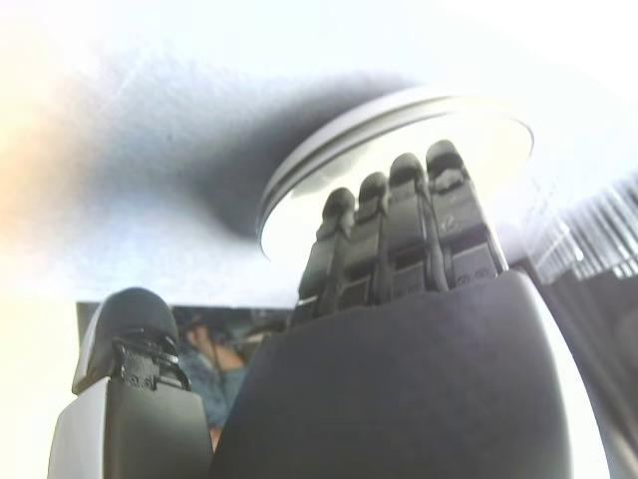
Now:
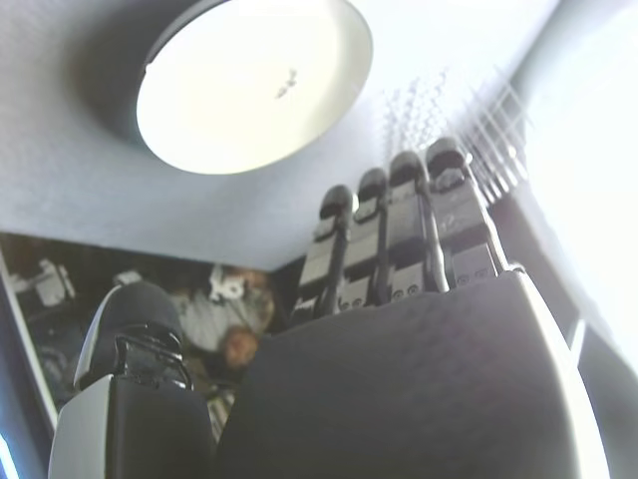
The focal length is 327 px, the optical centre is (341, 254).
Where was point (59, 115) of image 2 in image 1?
[192, 228]
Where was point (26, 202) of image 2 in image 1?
[170, 285]
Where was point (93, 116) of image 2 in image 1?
[220, 225]
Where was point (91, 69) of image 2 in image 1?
[216, 193]
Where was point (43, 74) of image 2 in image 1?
[175, 203]
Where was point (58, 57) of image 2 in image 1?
[187, 190]
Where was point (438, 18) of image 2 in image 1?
[615, 72]
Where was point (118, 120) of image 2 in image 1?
[242, 224]
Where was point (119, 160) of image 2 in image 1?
[245, 250]
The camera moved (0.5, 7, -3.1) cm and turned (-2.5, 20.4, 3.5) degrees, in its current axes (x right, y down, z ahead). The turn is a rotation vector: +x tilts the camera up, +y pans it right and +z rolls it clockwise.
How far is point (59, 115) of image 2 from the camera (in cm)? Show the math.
In image 1: (192, 228)
Lens distortion: small
Corrected for the turn = (192, 228) rotated by (2.5, -20.4, -3.5) degrees = (12, 220)
Parallax in y = 220 - 115 = 105 px
Pixels from centre = 220 - 254 = -34 px
Depth = (focal length * move down - pixels from centre * move ahead) / parallax = (327 * 7 - (-34) * (-3.1)) / 105 = (2289 - 105.4) / 105 = 2183.6 / 105 = 20.8 cm
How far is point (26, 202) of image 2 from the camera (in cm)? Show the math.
In image 1: (170, 285)
Lens distortion: small
Corrected for the turn = (170, 285) rotated by (2.5, -20.4, -3.5) degrees = (-18, 296)
Parallax in y = 296 - 202 = 94 px
Pixels from centre = 296 - 254 = 42 px
Depth = (focal length * move down - pixels from centre * move ahead) / parallax = (327 * 7 - 42 * (-3.1)) / 94 = (2289 - (-130.2)) / 94 = 2419.2 / 94 = 25.7 cm
